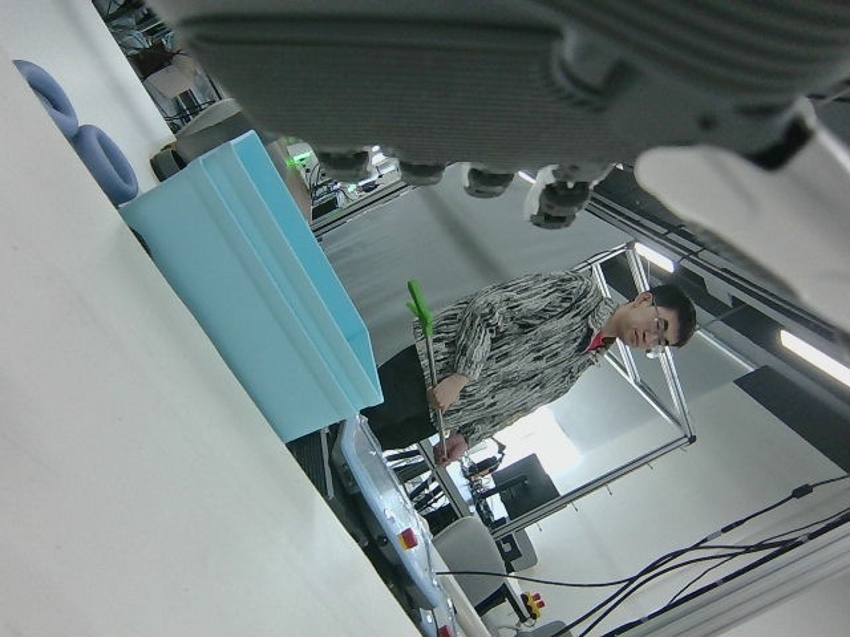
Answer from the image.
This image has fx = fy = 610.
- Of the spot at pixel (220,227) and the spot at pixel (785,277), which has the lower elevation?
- The spot at pixel (220,227)
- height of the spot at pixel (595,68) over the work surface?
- About 25.8 cm
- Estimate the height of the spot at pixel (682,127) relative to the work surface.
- About 26.8 cm
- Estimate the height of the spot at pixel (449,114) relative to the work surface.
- About 24.2 cm
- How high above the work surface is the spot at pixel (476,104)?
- About 24.5 cm
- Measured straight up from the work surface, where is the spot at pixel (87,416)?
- About 0.0 cm
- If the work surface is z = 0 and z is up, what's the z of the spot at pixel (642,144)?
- About 26.4 cm
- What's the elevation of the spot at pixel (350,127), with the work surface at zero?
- About 22.8 cm
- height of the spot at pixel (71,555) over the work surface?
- About 0.0 cm
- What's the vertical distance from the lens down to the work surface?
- About 22.9 cm
